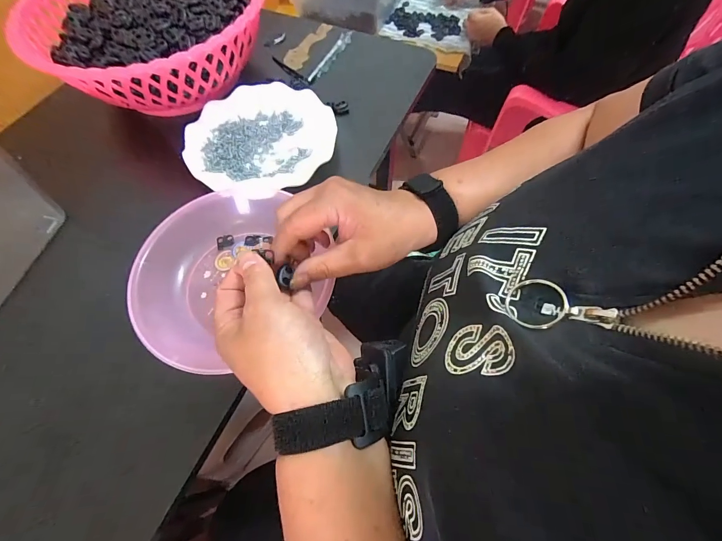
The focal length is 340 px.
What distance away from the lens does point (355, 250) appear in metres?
0.258

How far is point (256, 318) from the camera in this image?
0.671 feet

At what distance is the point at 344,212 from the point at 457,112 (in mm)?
976

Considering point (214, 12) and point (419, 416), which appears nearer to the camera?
point (419, 416)

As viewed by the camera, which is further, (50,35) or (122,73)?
(50,35)

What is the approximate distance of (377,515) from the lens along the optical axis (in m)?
0.177

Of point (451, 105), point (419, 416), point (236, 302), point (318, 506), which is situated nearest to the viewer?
point (318, 506)

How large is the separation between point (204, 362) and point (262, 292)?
0.125 metres

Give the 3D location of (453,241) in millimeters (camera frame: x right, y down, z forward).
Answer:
(74, -23, 270)

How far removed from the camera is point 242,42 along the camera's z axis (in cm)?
42.0

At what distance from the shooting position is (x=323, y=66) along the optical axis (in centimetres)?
50.9

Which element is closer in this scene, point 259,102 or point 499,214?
point 499,214

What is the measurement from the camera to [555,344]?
0.530ft

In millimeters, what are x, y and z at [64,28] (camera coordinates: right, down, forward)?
(-380, -311, 438)

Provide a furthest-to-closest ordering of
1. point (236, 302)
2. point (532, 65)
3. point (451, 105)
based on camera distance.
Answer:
point (451, 105) → point (532, 65) → point (236, 302)

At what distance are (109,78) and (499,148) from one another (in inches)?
16.18

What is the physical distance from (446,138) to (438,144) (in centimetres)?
3.8

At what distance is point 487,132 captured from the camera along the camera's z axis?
104.0cm

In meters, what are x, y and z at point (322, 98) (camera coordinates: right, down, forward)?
(-0.067, -0.302, 0.597)

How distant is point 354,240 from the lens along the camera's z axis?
25.7cm

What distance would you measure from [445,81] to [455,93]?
4.6cm

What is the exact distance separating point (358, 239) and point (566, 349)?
0.151m

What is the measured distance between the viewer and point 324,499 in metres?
0.171
